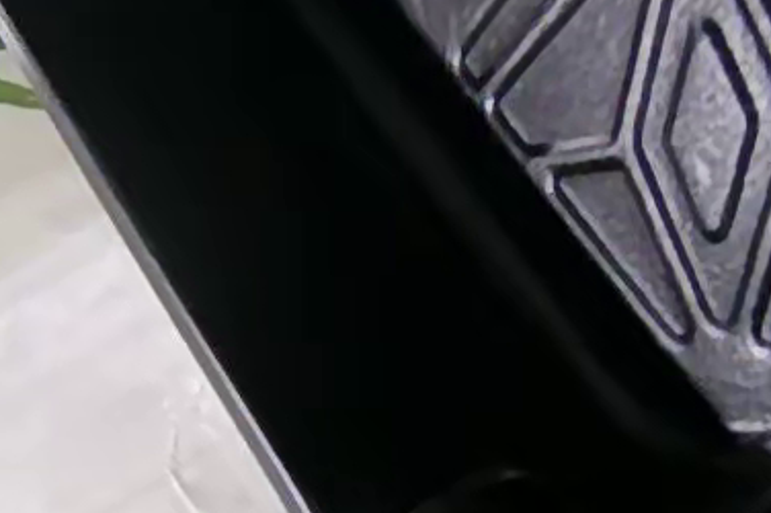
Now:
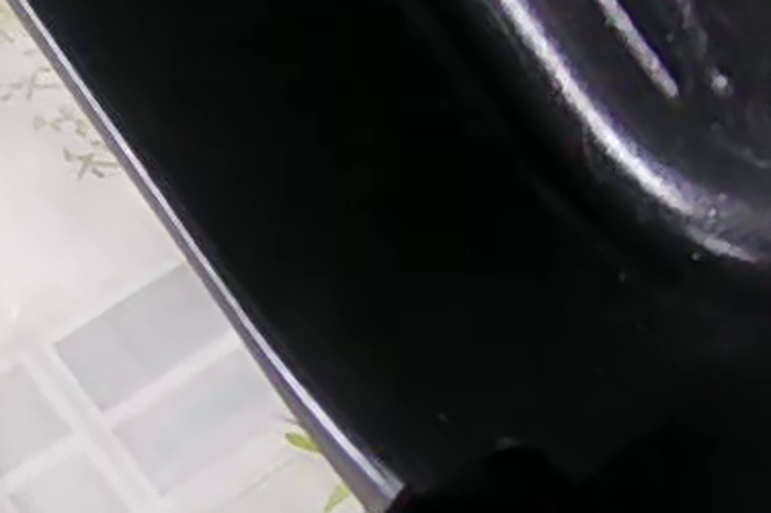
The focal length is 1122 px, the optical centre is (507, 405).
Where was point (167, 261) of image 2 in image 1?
out of view
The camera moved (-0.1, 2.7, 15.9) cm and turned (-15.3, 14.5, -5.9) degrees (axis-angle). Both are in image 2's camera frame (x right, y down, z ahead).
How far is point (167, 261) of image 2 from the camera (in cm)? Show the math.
In image 1: out of view, so can't triangulate
Depth ≈ 49.4 cm
